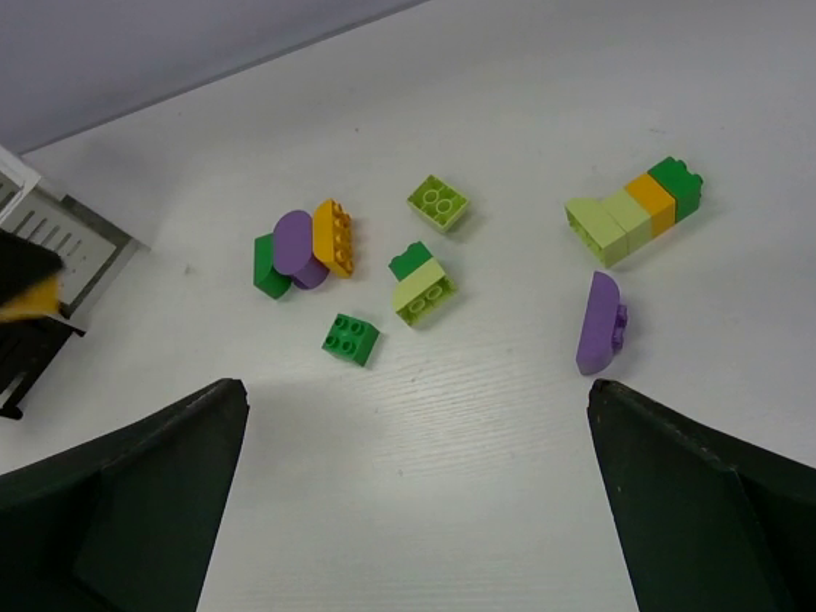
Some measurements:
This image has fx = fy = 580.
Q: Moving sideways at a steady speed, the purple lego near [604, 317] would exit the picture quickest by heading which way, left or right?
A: Right.
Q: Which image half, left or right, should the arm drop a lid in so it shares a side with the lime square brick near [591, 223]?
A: Right.
